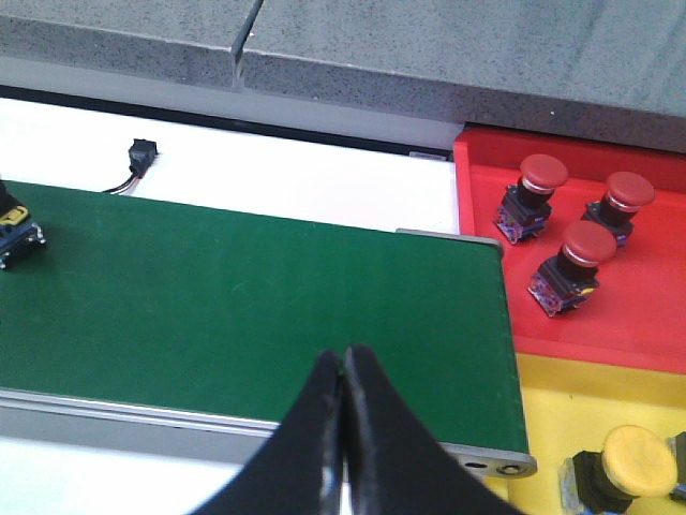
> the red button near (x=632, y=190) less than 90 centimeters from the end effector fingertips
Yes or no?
Yes
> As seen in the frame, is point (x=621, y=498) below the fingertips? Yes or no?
Yes
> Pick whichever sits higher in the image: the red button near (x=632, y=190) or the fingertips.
The red button near (x=632, y=190)
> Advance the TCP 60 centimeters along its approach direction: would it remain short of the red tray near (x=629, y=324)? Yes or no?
No
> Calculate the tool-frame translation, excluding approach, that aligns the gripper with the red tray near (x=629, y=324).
Right 22.7 centimeters and down 13.8 centimeters
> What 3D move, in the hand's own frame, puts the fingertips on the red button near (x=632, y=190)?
Right 22.6 centimeters, down 3.6 centimeters and forward 31.3 centimeters
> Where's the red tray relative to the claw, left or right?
Right
